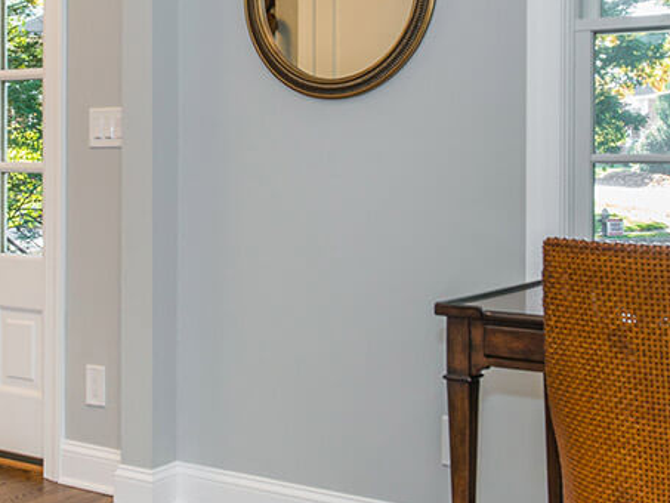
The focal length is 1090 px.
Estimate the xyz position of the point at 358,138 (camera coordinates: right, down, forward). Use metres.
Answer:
(0.06, -0.31, 3.00)

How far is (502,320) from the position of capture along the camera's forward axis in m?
2.15

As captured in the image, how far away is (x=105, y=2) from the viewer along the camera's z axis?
340cm

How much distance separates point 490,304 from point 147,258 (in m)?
1.30

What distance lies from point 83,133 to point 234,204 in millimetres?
627

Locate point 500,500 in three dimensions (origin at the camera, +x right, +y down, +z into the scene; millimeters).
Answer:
(419, 632, 2854)

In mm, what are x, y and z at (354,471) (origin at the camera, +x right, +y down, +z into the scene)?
(50, 607, 3081)

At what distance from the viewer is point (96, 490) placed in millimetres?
3498

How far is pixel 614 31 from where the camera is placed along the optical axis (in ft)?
8.77

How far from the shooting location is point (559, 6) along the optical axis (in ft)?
8.77

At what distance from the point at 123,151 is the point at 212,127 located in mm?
289

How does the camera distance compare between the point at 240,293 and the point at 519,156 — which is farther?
the point at 240,293

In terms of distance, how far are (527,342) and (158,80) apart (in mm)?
1581

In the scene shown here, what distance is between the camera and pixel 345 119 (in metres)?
3.02

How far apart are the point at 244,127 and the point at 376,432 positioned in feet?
3.14

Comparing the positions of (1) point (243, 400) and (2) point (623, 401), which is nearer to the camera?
(2) point (623, 401)

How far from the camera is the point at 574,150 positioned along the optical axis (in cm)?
272

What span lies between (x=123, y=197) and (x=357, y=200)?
766mm

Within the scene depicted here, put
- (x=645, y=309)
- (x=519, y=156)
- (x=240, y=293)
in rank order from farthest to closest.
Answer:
(x=240, y=293)
(x=519, y=156)
(x=645, y=309)

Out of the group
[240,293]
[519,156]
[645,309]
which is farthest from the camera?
[240,293]

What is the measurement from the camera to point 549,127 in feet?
8.83

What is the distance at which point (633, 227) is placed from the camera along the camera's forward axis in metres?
2.68

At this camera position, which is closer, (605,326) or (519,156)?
(605,326)
